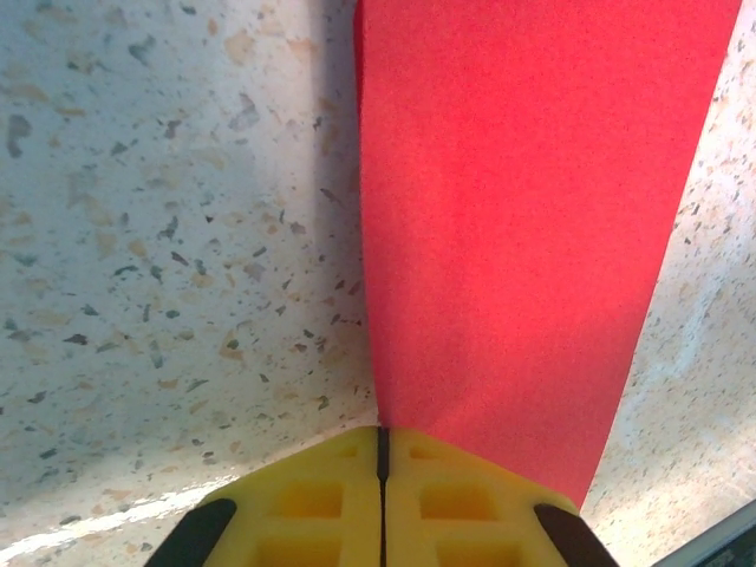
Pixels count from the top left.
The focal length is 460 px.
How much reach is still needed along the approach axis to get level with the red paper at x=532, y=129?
2.5 centimetres
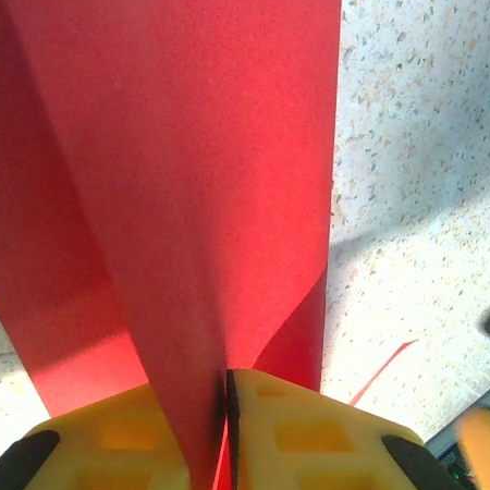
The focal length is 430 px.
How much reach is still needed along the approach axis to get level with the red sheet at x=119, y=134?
1.6 centimetres
